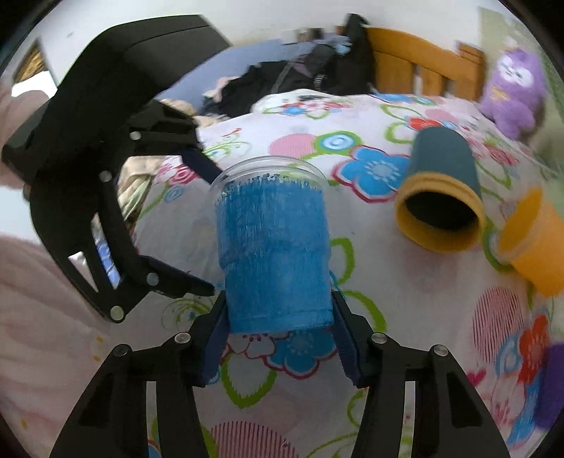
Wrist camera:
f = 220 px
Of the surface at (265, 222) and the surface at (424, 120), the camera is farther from the surface at (424, 120).
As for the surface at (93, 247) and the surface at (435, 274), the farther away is the surface at (435, 274).
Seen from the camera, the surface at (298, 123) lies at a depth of 0.271 metres.
